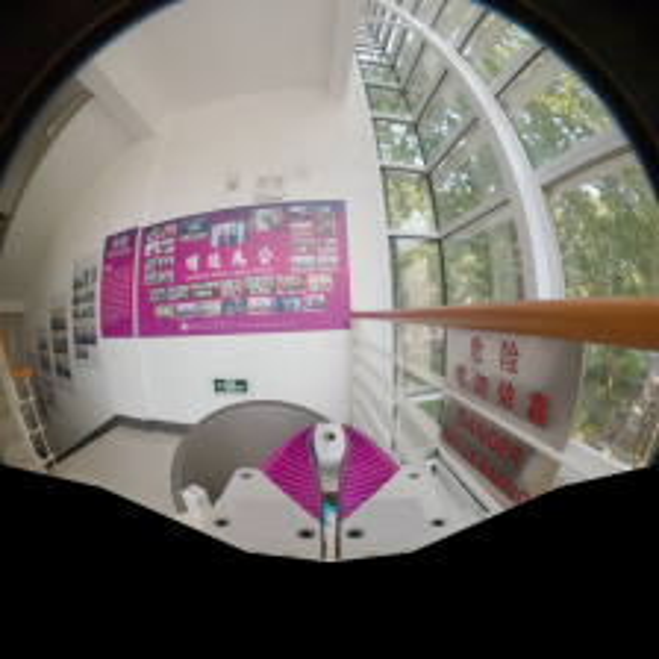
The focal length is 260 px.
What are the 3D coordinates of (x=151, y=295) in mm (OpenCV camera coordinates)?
(-1800, -333, 2126)

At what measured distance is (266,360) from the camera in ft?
7.40

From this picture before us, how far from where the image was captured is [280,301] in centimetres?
221.5

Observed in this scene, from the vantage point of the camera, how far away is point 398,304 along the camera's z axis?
240.7 centimetres

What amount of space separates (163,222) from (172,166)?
753 millimetres

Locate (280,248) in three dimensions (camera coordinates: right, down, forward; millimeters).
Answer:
(-431, -705, 2169)

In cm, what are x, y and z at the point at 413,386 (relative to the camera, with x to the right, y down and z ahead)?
(84.3, 58.8, 246.6)

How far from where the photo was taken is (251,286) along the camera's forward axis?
7.175 feet

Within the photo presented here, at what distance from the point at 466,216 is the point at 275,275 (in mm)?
1706

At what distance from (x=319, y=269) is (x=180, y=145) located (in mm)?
2351

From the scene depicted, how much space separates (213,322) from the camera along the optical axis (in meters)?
2.20

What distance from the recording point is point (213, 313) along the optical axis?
219.0cm

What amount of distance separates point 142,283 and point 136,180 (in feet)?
4.62

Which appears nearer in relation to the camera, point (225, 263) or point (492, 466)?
point (492, 466)

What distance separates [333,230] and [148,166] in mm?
2520

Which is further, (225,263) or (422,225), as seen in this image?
(422,225)

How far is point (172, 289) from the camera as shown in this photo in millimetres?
2138

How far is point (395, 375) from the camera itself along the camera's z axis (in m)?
2.28

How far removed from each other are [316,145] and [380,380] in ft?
7.61

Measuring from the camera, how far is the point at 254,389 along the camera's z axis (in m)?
2.27

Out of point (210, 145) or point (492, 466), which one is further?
point (210, 145)
